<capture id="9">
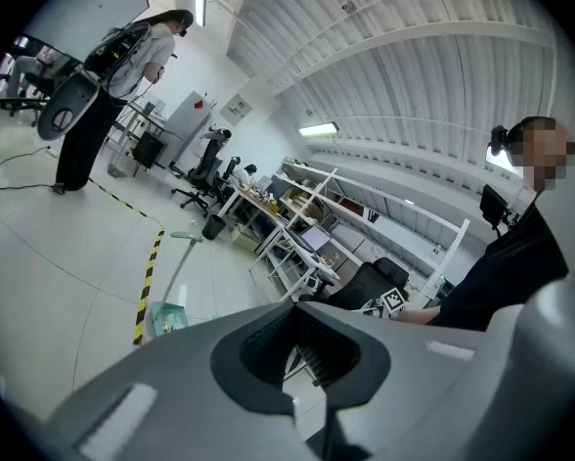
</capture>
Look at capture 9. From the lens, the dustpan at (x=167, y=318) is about 0.7 m away.
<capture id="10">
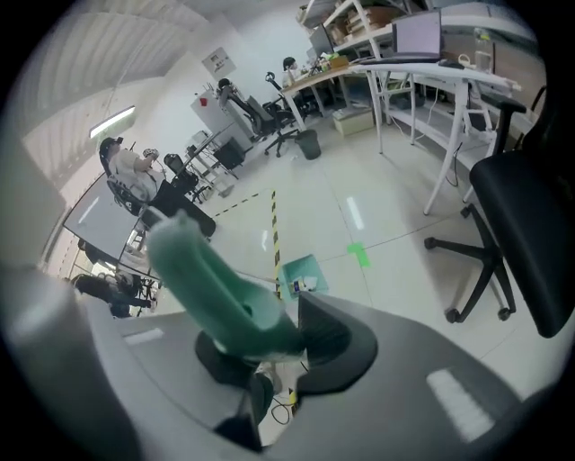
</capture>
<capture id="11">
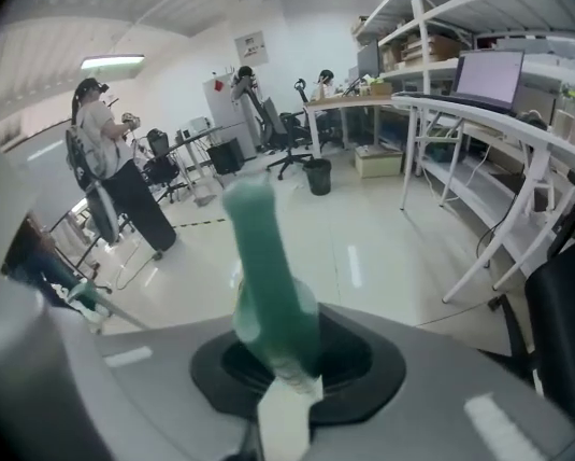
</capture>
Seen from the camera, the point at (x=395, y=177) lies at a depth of 1.3 m.
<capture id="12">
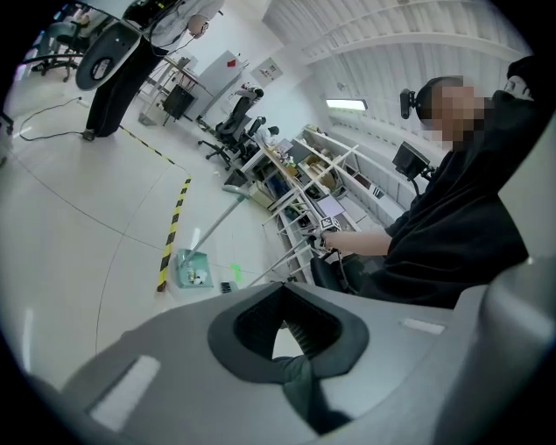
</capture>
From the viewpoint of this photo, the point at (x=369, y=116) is 2.1 m away.
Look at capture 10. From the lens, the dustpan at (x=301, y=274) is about 0.8 m away.
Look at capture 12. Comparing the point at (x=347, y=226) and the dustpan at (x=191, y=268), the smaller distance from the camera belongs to the dustpan at (x=191, y=268).
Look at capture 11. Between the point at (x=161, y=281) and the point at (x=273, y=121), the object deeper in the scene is the point at (x=273, y=121).
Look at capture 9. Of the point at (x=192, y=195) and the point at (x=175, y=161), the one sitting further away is the point at (x=175, y=161).
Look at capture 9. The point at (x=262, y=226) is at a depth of 3.6 m.
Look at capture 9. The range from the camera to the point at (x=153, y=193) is 1.5 m.
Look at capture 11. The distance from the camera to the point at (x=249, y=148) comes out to 2.8 m.
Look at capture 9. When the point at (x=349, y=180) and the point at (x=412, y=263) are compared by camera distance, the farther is the point at (x=349, y=180).
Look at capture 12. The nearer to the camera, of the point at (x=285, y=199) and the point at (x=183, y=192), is the point at (x=183, y=192).
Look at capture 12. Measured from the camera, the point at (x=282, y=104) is 2.6 m away.
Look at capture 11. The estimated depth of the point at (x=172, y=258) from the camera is 1.3 m.
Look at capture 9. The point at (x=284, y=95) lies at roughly 2.8 m from the camera.
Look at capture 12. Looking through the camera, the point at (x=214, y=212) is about 1.2 m away.
